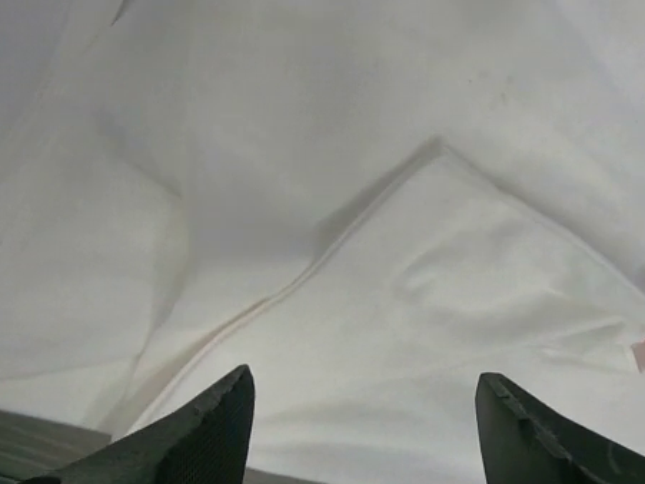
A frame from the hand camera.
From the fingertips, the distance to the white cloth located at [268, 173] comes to 9cm.
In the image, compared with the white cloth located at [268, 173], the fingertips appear lower.
